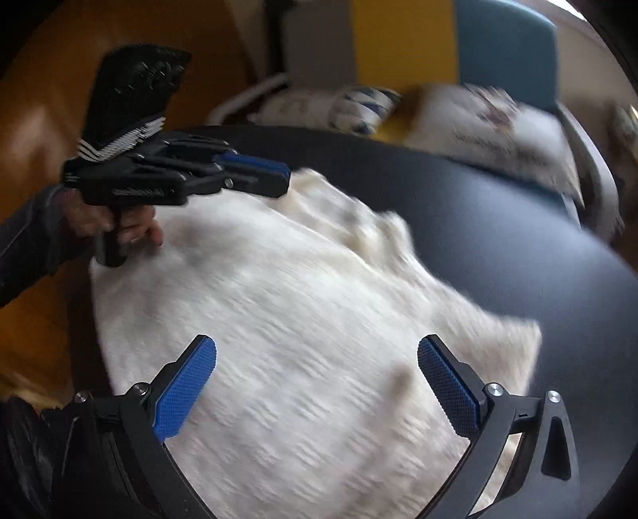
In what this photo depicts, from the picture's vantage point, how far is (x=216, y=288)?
18.0 cm

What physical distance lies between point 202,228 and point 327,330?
0.524 feet

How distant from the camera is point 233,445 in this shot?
0.11 m

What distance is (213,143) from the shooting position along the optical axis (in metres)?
0.17

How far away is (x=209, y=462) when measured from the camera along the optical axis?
10.5cm

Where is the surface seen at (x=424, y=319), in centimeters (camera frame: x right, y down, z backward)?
(7.4, 3.6, -15.0)

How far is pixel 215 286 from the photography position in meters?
0.18

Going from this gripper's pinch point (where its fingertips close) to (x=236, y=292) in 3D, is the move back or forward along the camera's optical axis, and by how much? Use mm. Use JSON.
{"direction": "forward", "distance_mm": 45}

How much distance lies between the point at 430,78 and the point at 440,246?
0.79 metres

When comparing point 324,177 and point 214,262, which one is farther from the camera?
point 324,177

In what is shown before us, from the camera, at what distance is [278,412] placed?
0.399ft

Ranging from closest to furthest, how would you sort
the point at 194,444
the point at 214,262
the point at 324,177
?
1. the point at 194,444
2. the point at 214,262
3. the point at 324,177

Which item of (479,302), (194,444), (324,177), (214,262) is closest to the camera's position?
(194,444)

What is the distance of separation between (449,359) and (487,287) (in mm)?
103

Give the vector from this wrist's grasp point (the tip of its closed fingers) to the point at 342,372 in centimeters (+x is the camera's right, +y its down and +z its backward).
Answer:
(1.5, 2.6, -0.4)

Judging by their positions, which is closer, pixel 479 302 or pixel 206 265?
pixel 479 302

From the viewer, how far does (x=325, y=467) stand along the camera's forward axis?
9.8 centimetres

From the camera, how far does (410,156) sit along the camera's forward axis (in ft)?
0.86

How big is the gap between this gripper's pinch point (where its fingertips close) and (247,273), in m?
0.08

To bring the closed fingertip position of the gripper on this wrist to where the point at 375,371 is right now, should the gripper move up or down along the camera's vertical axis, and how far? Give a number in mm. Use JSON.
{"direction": "down", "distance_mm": 25}

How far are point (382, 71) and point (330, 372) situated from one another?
96.8cm

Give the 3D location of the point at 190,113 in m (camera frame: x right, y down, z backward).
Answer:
(-0.667, -0.815, -1.003)

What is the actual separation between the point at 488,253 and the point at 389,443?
0.16 m

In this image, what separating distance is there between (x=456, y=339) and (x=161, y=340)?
216 mm

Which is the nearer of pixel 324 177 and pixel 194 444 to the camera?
pixel 194 444

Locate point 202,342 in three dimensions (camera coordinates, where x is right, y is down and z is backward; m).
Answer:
(-0.050, 0.035, -0.098)

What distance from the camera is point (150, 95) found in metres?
0.11
